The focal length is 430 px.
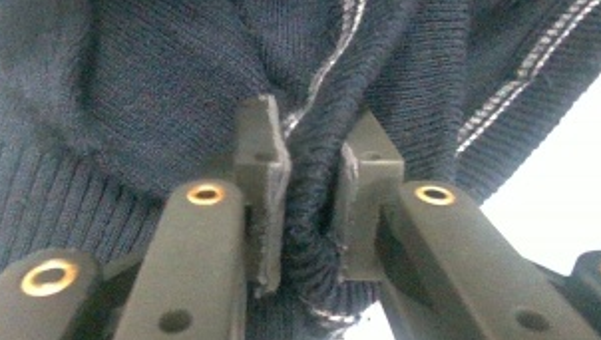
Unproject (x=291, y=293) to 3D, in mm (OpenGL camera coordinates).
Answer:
(-2, -28, -99)

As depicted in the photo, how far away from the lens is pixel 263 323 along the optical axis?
9.8 centimetres

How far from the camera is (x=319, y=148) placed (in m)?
0.095

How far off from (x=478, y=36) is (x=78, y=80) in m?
0.112

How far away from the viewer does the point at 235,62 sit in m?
0.108

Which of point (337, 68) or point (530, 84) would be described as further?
point (530, 84)

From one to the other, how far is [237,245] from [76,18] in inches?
2.98

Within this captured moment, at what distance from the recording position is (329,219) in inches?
3.83

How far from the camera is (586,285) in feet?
0.218

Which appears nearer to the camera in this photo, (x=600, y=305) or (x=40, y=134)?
(x=600, y=305)

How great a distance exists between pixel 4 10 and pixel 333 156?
0.277 feet

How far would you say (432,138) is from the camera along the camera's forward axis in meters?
0.108

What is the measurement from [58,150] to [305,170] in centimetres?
5.9

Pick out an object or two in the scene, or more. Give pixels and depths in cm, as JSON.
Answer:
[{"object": "sweater", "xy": [144, 44], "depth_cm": 10.6}]

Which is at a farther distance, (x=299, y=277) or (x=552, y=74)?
(x=552, y=74)

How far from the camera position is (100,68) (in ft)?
0.342

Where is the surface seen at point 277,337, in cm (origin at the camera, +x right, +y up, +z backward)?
(-0.5, -3.8, -9.9)

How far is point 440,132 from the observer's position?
0.108 metres
